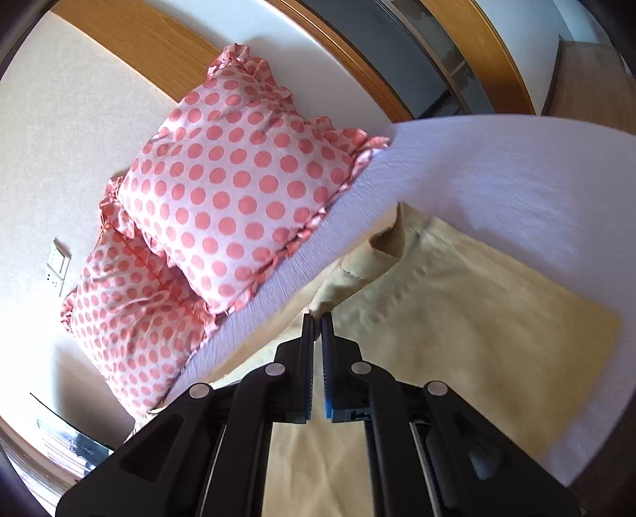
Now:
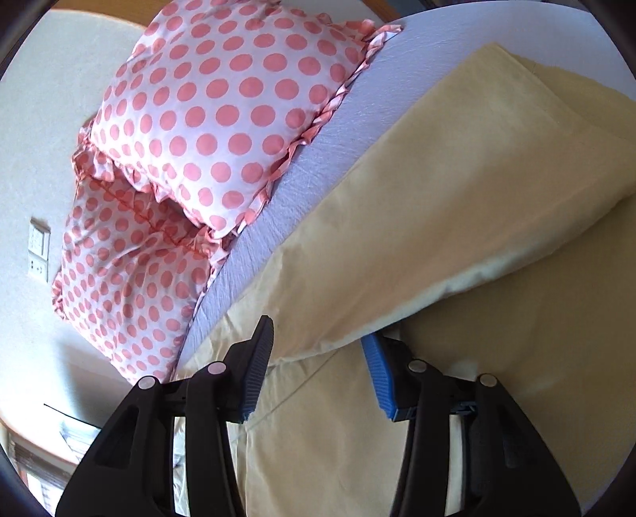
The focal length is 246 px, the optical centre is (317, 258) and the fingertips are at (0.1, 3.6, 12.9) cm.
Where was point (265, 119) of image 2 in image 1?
[256, 234]
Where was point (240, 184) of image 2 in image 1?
[233, 280]
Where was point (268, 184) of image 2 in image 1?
[254, 283]
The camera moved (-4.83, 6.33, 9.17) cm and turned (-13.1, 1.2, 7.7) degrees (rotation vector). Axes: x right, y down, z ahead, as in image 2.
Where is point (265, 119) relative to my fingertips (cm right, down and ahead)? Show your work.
In image 1: (256, 234)
Lens distortion: too large to triangulate
Depth ≈ 26.2 cm
Right of the camera ≈ -6.4 cm
Down from the camera ≈ -17.1 cm
From the fingertips = (right, down, depth) - fingertips = (-6.4, -17.1, 26.2) - (0.1, 3.6, 12.9) = (-6.5, -20.7, 13.3) cm
If I closed now, would that point be between the fingertips? no
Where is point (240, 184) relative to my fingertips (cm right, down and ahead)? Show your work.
In image 1: (233, 280)
Lens distortion: too large to triangulate
Depth ≈ 30.0 cm
Right of the camera ≈ -10.1 cm
Down from the camera ≈ -9.8 cm
From the fingertips = (right, down, depth) - fingertips = (-10.1, -9.8, 30.0) - (0.1, 3.6, 12.9) = (-10.2, -13.4, 17.1) cm
If I closed now, would that point be between the fingertips? no
